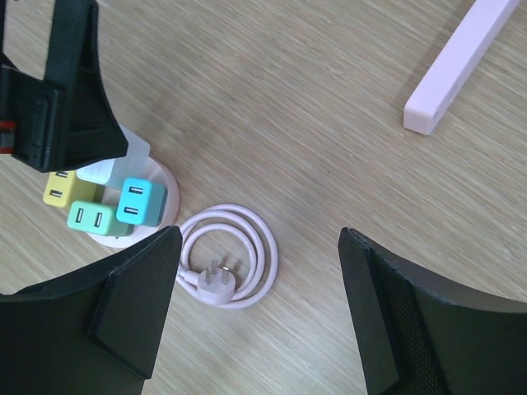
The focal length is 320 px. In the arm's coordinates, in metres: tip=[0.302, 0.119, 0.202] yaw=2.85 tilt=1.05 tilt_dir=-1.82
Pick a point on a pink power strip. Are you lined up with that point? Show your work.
Pink power strip: pixel (486, 18)
Going straight down, the gripper lands at: (276, 246)
Error right in the picture: about 0.197 m
Error up in the picture: about 0.209 m
Picture right, in the arm's axes = (cos(yaw), sin(yaw)) = (cos(2.85), sin(2.85)) = (-0.958, 0.287)
Picture up, in the arm's axes = (-sin(yaw), cos(yaw)) = (-0.287, -0.958)
Move = error right * picture right + error up * picture up = 0.197 * (-0.958, 0.287) + 0.209 * (-0.287, -0.958) = (-0.249, -0.144) m
New position = tip + move = (0.302, 0.119) + (-0.249, -0.144) = (0.053, -0.025) m
Length of the move = sqrt((-0.249)^2 + (-0.144)^2) = 0.288 m
Lined up (within 0.02 m)? 0.288 >= 0.02, so no
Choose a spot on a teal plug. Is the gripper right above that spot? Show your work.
Teal plug: pixel (94, 218)
Going straight down, the gripper lands at: (276, 246)
Error right in the picture: about -0.153 m
Error up in the picture: about 0.021 m
Picture right, in the arm's axes = (cos(yaw), sin(yaw)) = (cos(2.85), sin(2.85)) = (-0.958, 0.287)
Picture up, in the arm's axes = (-sin(yaw), cos(yaw)) = (-0.287, -0.958)
Move = error right * picture right + error up * picture up = -0.153 * (-0.958, 0.287) + 0.021 * (-0.287, -0.958) = (0.141, -0.064) m
New position = tip + move = (0.302, 0.119) + (0.141, -0.064) = (0.443, 0.055) m
Length of the move = sqrt(0.141^2 + (-0.064)^2) = 0.155 m
Lined up (within 0.02 m)? 0.155 >= 0.02, so no
